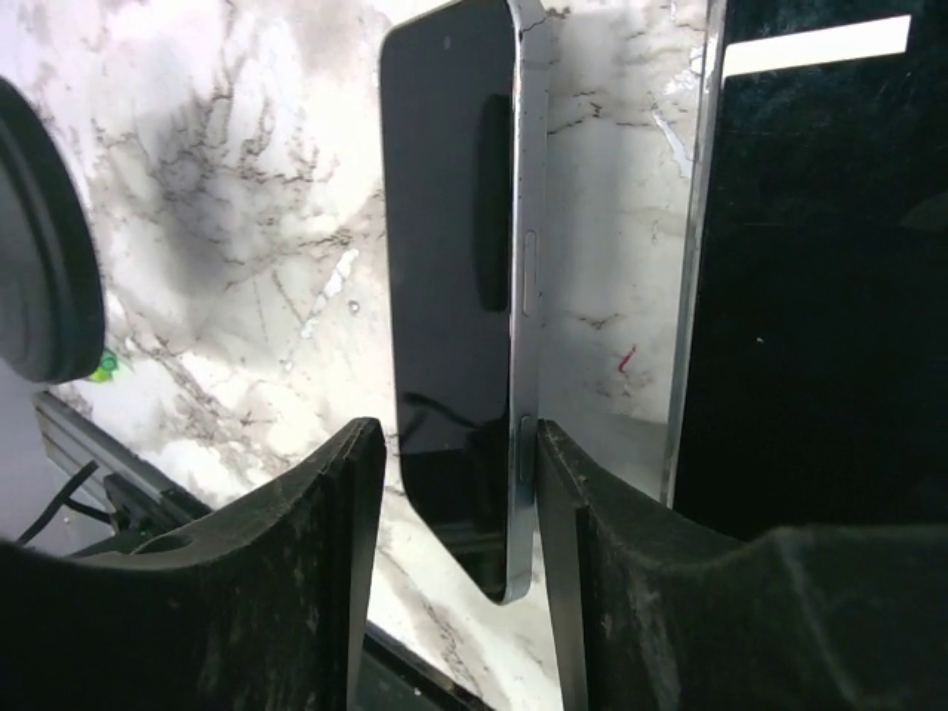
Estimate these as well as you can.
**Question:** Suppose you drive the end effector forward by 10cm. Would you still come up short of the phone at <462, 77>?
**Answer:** no

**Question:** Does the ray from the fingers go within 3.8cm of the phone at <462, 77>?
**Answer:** no

